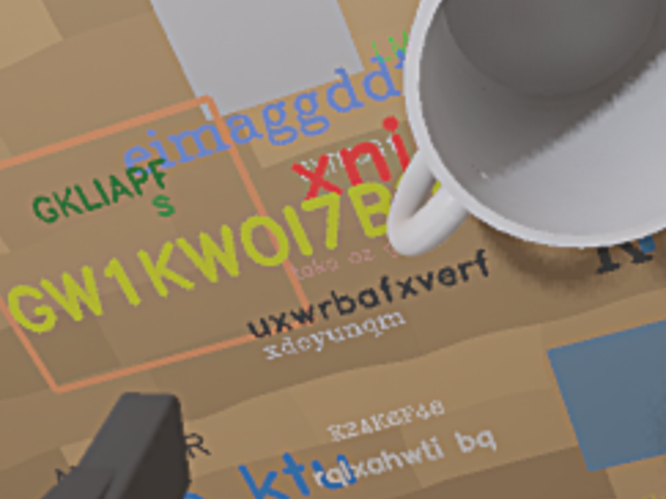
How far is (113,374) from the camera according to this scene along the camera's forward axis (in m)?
0.352

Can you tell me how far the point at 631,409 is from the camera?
0.321 meters

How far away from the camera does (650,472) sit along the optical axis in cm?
33.5

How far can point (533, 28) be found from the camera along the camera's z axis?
0.817 ft

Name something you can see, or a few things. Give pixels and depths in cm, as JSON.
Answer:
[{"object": "mug", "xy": [576, 67], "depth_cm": 25.2}]

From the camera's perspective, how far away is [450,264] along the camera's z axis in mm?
302
